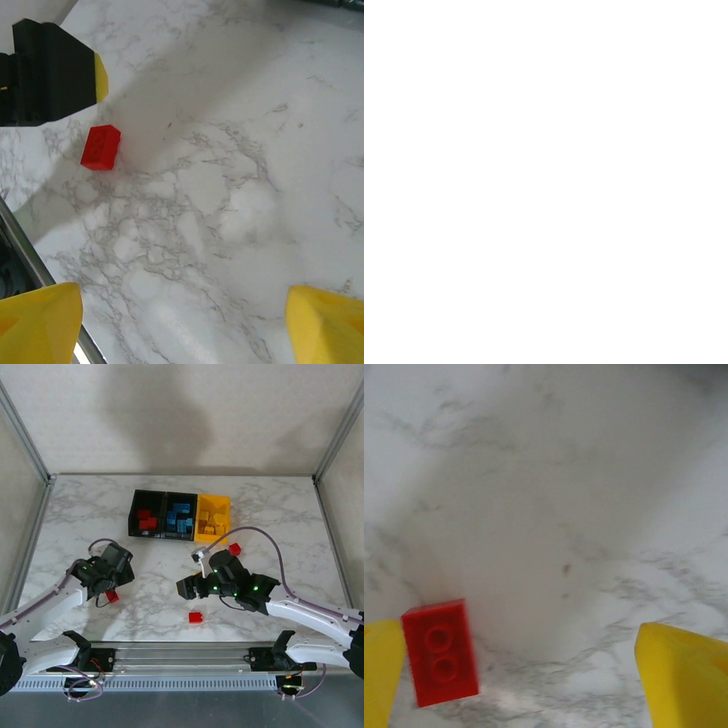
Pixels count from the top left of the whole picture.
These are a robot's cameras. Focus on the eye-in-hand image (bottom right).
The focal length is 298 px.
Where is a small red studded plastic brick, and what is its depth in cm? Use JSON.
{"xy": [440, 662], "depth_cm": 15.1}
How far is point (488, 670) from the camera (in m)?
0.176
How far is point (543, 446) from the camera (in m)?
0.180
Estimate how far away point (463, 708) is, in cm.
17.4
